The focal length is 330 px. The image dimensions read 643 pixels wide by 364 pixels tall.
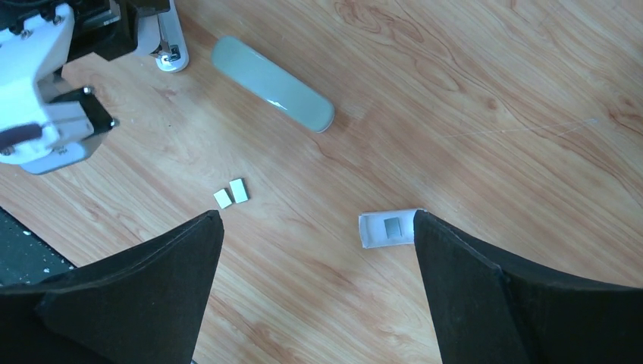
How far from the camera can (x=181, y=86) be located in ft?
1.001

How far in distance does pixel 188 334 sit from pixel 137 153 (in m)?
0.255

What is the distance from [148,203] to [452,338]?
0.302 meters

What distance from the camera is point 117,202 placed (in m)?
0.323

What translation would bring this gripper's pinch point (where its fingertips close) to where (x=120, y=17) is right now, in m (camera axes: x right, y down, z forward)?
(-0.103, -0.108, 0.029)

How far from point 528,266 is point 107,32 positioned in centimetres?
22.0

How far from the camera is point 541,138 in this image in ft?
0.903

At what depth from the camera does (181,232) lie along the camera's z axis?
11.4 centimetres

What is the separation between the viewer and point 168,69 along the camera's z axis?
0.987 ft

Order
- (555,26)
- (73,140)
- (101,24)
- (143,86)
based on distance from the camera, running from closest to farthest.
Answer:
1. (73,140)
2. (101,24)
3. (555,26)
4. (143,86)

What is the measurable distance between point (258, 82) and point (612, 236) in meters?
0.323

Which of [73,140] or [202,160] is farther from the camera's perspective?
[202,160]

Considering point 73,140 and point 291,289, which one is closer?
point 73,140

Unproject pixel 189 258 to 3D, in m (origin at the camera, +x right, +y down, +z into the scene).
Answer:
(-0.045, 0.027, 0.112)

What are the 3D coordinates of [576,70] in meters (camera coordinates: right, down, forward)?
(0.215, -0.091, 0.268)

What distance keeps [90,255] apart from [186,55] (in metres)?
0.225

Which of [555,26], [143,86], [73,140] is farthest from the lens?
[143,86]

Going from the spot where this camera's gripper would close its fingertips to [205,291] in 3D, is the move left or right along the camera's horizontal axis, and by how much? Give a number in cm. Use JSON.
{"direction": "left", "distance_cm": 3.8}

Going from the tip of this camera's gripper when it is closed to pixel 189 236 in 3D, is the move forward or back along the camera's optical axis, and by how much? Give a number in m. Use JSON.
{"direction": "back", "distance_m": 0.036}

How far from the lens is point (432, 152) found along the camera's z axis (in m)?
0.286

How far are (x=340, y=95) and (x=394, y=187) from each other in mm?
95

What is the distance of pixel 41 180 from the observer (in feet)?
1.081

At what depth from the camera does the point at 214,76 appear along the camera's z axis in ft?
0.988

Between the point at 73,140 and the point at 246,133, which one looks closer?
the point at 73,140

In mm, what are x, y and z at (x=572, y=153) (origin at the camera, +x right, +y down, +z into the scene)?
(216, -23, 273)

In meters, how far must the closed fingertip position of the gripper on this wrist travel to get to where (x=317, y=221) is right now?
0.155

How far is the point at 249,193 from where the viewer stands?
30.7cm
